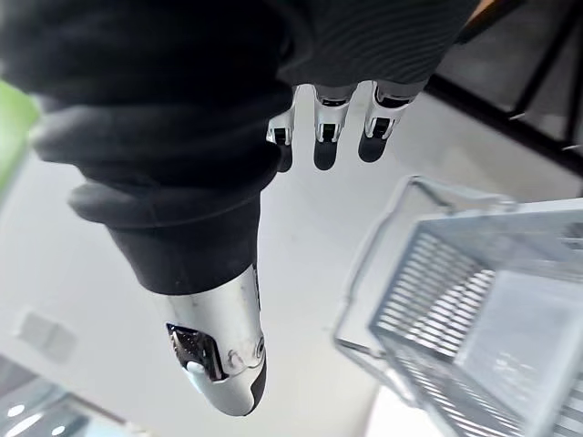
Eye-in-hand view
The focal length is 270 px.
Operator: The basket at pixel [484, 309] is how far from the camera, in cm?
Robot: 50.4cm.
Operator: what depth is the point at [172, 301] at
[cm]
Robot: 8.6cm.
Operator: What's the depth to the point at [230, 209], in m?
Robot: 0.071m.
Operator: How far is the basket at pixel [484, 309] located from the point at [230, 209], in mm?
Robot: 598mm.
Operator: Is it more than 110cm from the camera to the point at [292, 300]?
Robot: No.
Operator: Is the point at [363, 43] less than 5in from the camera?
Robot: Yes.
